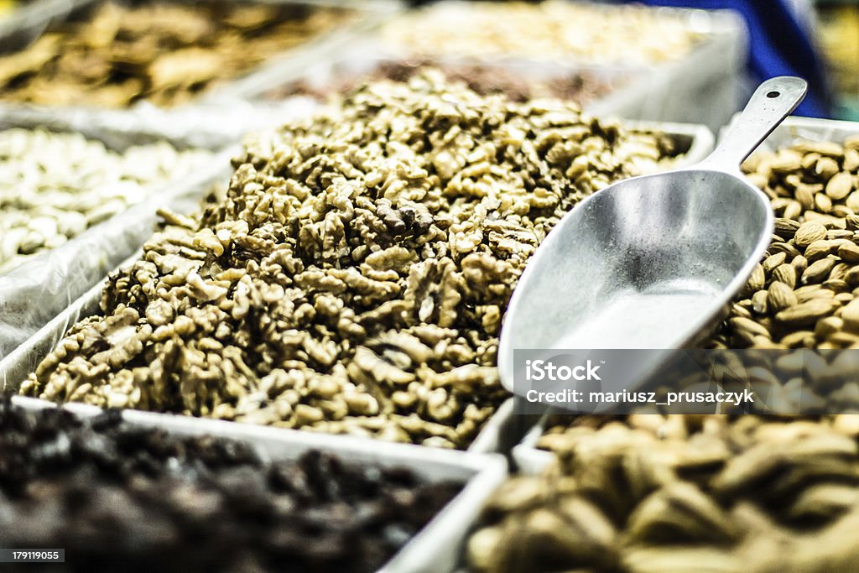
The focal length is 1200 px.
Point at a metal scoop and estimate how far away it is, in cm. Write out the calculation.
Location: (650, 252)
Edges: (501, 372), (805, 92)
Span in pixels = √((805 - 501)² + (372 - 92)²) = 413 px
Physical span ≈ 20.6 cm
Distance from the camera = focal length · physical span / span in pixels = 1200 · 20.6 / 413 = 59.9 cm
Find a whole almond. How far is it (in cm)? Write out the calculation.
Location: (807, 312)
Edges: (777, 320), (837, 303)
Span in pixels = √((837 - 777)² + (320 - 303)²) = 62 px
Physical span ≈ 2.9 cm
Distance from the camera = focal length · physical span / span in pixels = 1200 · 2.9 / 62 = 56.1 cm
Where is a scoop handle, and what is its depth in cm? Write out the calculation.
Location: (756, 122)
Edges: (712, 169), (798, 77)
Span in pixels = √((798 - 712)² + (169 - 77)²) = 126 px
Physical span ≈ 6.5 cm
Distance from the camera = focal length · physical span / span in pixels = 1200 · 6.5 / 126 = 61.9 cm
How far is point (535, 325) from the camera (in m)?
0.564
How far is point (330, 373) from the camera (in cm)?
55.8
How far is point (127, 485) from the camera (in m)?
0.489
